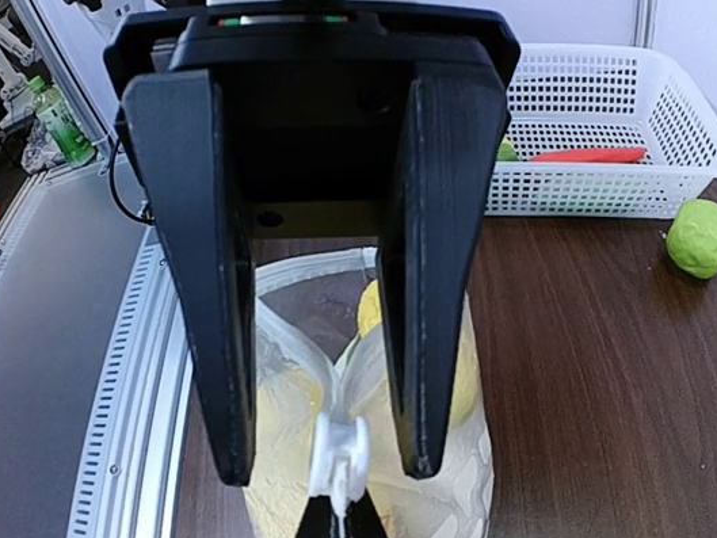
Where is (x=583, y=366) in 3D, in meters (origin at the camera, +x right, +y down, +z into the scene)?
(0.201, 0.087, 0.372)

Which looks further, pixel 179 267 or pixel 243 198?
pixel 243 198

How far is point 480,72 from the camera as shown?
87 millimetres

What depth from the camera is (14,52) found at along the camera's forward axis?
1.000 m

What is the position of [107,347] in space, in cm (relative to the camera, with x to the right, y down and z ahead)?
(-30.2, 9.7, 49.5)

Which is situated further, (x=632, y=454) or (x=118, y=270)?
(x=118, y=270)

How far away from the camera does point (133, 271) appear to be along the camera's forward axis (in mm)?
573

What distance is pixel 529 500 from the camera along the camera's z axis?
1.029 ft

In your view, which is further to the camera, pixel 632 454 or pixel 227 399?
pixel 632 454

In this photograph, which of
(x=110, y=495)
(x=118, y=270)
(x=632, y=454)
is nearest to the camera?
(x=632, y=454)

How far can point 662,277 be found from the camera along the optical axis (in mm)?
406

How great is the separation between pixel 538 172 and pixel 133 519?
50.7 centimetres

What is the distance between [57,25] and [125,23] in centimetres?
77.3

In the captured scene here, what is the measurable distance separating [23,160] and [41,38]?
449mm

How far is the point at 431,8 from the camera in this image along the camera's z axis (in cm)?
10.0

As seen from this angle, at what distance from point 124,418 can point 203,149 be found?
45.4cm

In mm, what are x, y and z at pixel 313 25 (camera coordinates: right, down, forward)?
(-9, -53, 90)

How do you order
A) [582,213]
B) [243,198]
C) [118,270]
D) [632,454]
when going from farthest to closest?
[118,270]
[582,213]
[632,454]
[243,198]

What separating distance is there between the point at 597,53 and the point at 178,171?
62.2 cm

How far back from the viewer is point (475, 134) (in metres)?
0.084

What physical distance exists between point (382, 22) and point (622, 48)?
0.584 meters

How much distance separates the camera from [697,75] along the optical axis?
53.6 centimetres

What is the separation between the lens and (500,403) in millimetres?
371
